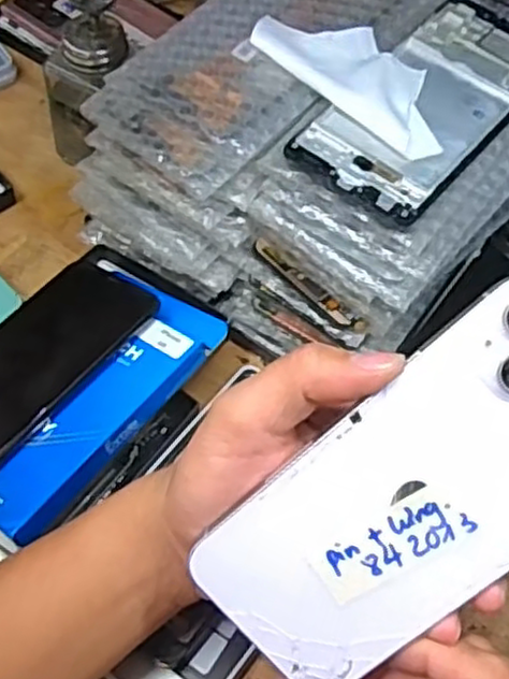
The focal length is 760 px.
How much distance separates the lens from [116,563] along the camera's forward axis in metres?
0.297

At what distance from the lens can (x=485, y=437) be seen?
265 millimetres

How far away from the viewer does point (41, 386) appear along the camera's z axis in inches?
15.05

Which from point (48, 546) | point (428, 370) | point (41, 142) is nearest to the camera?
point (428, 370)

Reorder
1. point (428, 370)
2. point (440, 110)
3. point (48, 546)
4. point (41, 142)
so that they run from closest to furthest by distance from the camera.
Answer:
1. point (428, 370)
2. point (48, 546)
3. point (440, 110)
4. point (41, 142)

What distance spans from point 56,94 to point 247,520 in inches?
12.82

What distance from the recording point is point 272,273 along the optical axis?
409 millimetres

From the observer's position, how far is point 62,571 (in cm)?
29.6

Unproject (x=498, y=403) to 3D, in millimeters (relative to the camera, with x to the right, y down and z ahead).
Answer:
(79, 22, 262)

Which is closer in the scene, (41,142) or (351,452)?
(351,452)

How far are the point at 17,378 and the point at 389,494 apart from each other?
0.212 m

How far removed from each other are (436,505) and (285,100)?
222mm

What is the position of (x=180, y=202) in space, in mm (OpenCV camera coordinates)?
(-40, -70, 395)

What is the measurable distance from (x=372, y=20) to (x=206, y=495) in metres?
0.284

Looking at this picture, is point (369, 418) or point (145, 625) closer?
point (369, 418)

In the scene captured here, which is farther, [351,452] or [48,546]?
[48,546]

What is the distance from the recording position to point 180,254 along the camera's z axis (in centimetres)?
41.5

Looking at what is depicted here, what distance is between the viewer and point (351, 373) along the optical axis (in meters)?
0.261

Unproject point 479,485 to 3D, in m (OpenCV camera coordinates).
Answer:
(0.075, 0.050, 0.268)

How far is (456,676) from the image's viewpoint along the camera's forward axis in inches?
10.49

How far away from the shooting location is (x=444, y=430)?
0.265 m

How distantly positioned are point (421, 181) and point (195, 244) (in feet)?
0.394

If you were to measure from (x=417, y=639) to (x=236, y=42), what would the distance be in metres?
0.304
